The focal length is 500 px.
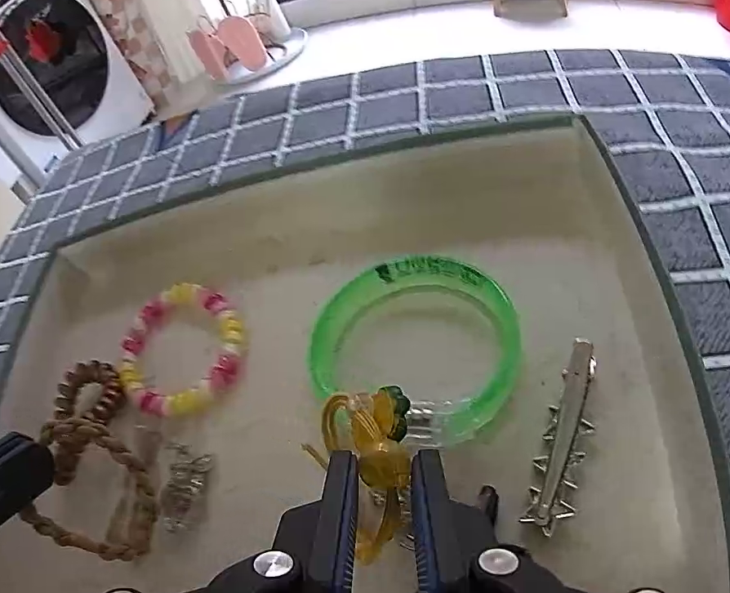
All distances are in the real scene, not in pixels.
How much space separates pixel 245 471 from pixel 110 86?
1750 mm

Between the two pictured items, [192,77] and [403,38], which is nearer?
[403,38]

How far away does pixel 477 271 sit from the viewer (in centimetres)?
18.2

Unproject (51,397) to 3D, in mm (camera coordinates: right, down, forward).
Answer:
(-170, 51, 229)

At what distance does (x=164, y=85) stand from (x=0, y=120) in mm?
752

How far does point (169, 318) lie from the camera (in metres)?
0.230

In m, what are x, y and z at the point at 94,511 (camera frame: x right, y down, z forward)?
(-0.119, 0.090, 0.181)

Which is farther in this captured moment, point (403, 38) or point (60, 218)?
point (403, 38)

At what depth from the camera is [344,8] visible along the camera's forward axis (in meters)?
1.727

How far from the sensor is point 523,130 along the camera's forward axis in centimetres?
20.1

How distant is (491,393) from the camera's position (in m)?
0.153

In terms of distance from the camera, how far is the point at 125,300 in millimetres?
254

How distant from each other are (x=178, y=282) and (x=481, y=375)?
6.29 inches

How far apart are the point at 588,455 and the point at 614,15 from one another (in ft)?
5.763

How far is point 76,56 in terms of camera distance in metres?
1.331

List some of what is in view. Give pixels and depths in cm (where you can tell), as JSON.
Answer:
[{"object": "green bangle", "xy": [417, 346]}, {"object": "spiked silver hair clip", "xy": [561, 437], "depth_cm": 14.4}]

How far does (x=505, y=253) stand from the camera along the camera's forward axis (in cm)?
20.1

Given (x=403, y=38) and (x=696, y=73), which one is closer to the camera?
(x=696, y=73)
